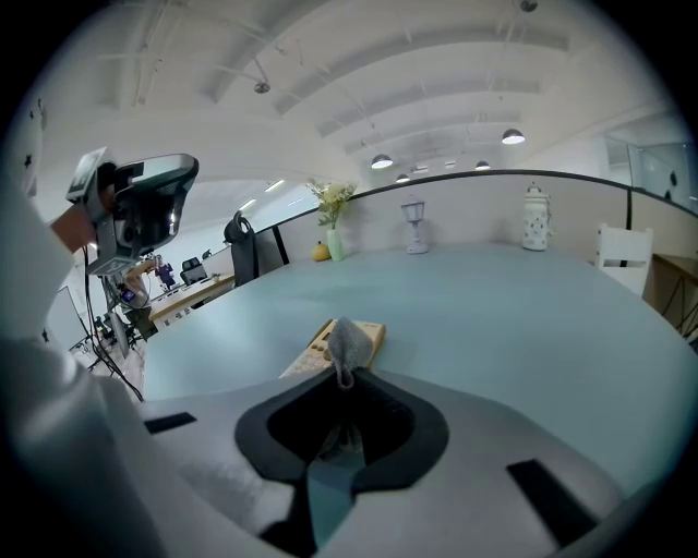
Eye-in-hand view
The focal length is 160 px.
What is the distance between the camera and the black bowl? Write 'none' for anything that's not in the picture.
none
